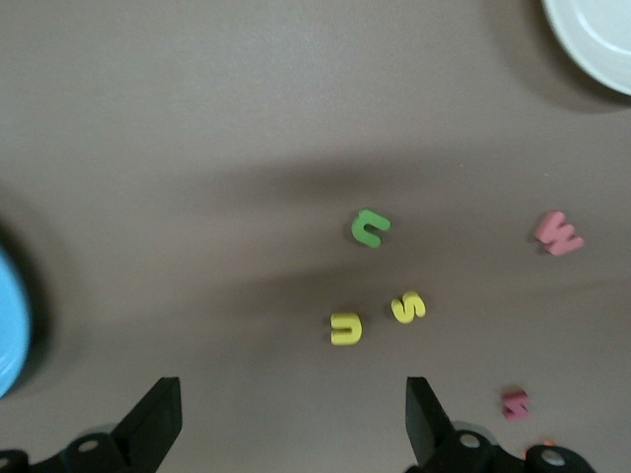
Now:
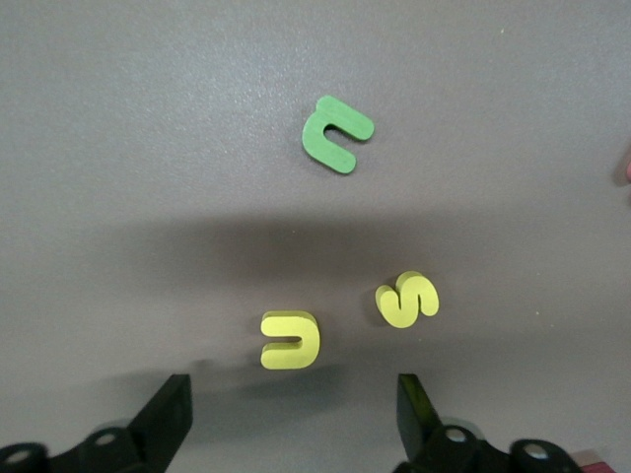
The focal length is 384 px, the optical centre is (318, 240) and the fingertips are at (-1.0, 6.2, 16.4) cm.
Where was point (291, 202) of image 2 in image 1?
[344, 258]
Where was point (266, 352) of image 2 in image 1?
[333, 336]
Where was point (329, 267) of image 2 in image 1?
[366, 290]
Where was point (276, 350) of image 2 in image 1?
[339, 335]
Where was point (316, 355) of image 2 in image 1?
[360, 337]
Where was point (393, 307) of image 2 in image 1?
[400, 312]
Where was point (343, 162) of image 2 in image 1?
[374, 242]
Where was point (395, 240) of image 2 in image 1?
[402, 275]
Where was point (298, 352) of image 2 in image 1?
[350, 336]
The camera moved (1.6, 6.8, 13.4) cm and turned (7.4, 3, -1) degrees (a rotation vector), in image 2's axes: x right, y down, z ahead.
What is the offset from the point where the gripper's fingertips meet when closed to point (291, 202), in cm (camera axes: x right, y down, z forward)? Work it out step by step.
Same point in image 1: (344, 258)
Lens distortion: small
With the camera's turn undone = (344, 258) rotated by (-7.4, -3, 1) degrees = (323, 308)
Shift in y = 308 - 202 = 106 px
Pixels from centre = 308 - 240 = 68 px
Depth = (focal length * move down - pixels from centre * move ahead) / shift = (384 * 6.8 - 68 * 13.4) / 106 = (2611.2 - 911.2) / 106 = 1700 / 106 = 16.0 cm
Right of the camera = (x - centre x) * depth / focal length = (291 - 318) * 16.0 / 384 = -1.1 cm
Down from the camera = (y - centre y) * depth / focal length = (202 - 240) * 16.0 / 384 = -1.6 cm
Offset = (right, down, depth) - fingertips = (-1.1, -1.6, 16.0) - (-1.0, 6.2, 16.4) = (-0.1, -7.8, -0.4) cm
Would the fingertips close on that exact spot? no
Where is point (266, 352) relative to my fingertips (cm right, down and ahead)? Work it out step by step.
Same point in image 1: (333, 336)
Lens distortion: small
With the camera's turn undone = (333, 336) rotated by (-7.4, -3, 1) degrees = (311, 391)
Shift in x = 311 - 266 = 45 px
Pixels from centre = 311 - 318 = -7 px
Depth = (focal length * move right - pixels from centre * move ahead) / shift = (384 * 1.6 - (-7) * 13.4) / 45 = (614.4 - (-93.8)) / 45 = 708.2 / 45 = 15.7 cm
Right of the camera = (x - centre x) * depth / focal length = (266 - 318) * 15.7 / 384 = -2.1 cm
Down from the camera = (y - centre y) * depth / focal length = (352 - 240) * 15.7 / 384 = 4.6 cm
Offset = (right, down, depth) - fingertips = (-2.1, 4.6, 15.7) - (-1.0, 6.2, 16.4) = (-1.1, -1.6, -0.7) cm
Would the fingertips close on that exact spot? maybe
